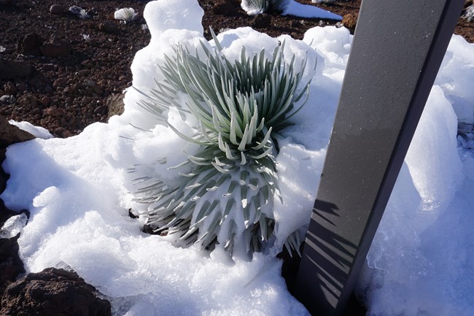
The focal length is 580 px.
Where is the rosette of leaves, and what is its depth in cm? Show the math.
Pixel: (224, 146)
Edge pixels: (206, 247), (243, 47)
Apparent span = sqrt((243 - 206)^2 + (247 - 47)^2) = 203 px
Real span: about 40.0 cm
Depth = focal length * real span / apparent span = 580 * 40.0 / 203 = 114.3 cm
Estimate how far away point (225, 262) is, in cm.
113.1
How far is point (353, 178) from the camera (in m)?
0.930
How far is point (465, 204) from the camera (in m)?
1.197
